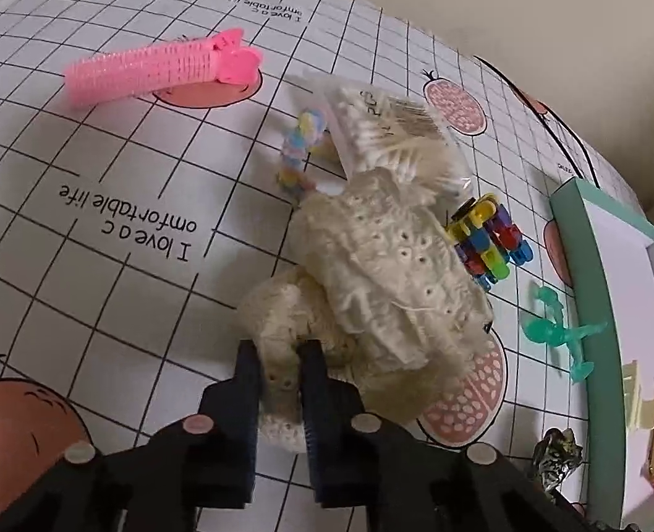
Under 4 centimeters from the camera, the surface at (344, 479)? No
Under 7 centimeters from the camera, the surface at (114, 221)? No
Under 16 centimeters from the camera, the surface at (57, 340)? Yes
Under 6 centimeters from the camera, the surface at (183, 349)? No
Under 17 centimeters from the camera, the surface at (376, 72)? No
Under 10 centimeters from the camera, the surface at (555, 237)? No
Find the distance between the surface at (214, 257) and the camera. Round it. 15 centimeters.
